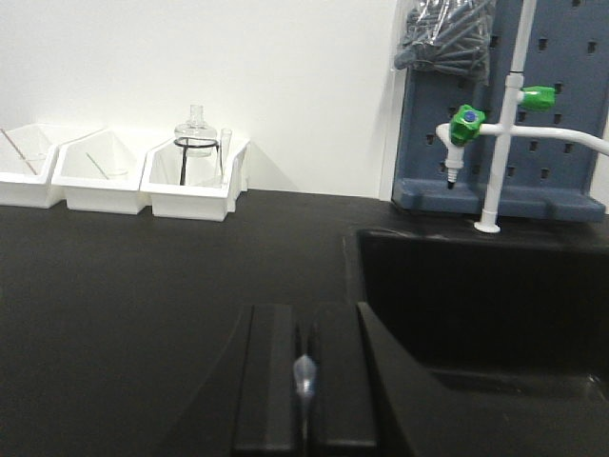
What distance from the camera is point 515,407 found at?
727 mm

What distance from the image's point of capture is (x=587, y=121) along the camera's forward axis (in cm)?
94.4

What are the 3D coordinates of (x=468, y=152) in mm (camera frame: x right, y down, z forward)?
(340, -127, 974)

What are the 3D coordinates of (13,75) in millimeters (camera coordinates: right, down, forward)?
(-619, -297, 1008)

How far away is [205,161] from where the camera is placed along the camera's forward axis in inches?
35.11

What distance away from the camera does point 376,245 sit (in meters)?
0.848

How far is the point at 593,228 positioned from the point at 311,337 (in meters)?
0.988

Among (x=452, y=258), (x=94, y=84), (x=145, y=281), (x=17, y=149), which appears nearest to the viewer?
(x=145, y=281)

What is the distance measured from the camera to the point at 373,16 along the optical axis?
3.055 ft

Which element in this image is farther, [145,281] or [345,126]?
[345,126]

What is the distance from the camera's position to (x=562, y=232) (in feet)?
2.923

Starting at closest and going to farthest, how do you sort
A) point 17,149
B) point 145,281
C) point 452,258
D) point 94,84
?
point 145,281
point 452,258
point 17,149
point 94,84

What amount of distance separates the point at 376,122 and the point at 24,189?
0.691 metres

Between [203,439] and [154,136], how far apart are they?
1.030 meters

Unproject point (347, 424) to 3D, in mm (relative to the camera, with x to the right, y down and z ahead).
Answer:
(7, 35, 78)

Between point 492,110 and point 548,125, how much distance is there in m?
0.117

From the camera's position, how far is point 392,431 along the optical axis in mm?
73

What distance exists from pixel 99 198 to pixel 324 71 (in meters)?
0.504

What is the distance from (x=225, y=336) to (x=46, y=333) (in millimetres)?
195

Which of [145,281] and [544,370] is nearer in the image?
[145,281]

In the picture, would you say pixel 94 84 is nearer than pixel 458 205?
No

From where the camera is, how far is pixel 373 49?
952 millimetres

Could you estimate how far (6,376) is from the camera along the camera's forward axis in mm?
455
